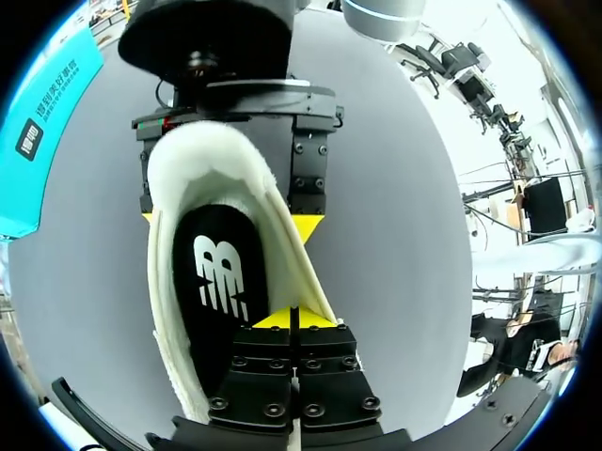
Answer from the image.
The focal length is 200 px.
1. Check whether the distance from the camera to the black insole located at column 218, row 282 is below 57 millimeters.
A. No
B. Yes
A
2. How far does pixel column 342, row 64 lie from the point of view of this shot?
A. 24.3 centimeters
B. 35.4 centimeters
A
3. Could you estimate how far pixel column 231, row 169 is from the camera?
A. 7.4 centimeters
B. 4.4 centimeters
A
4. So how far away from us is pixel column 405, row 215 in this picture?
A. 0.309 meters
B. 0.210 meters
B
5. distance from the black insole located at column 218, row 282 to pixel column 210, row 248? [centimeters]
2.1 centimeters
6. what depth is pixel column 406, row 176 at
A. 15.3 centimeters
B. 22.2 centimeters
B
